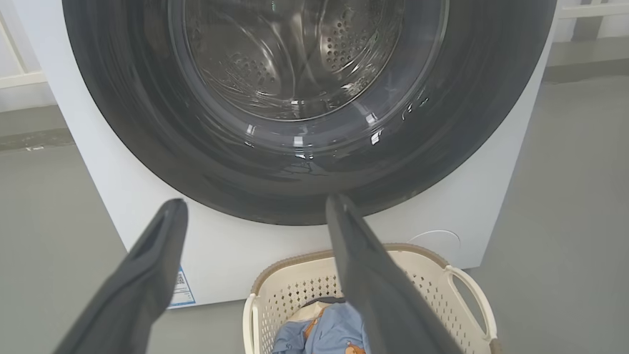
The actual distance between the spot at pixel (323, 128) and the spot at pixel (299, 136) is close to 0.03m.
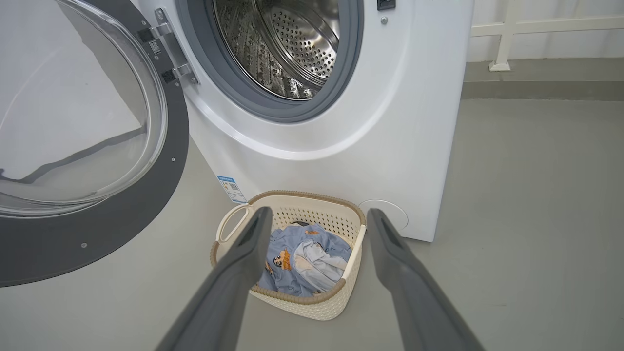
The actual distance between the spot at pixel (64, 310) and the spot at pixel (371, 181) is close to 0.84m.
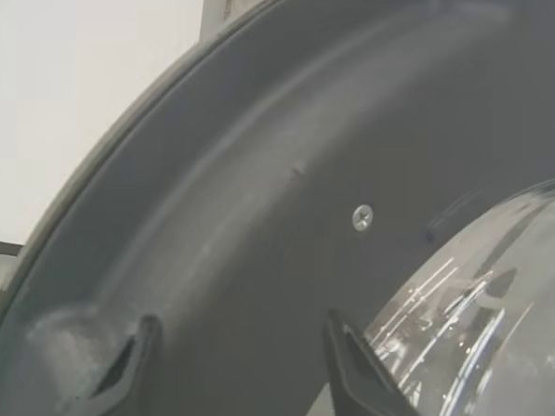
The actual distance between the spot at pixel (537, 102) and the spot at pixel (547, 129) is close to 0.01m.
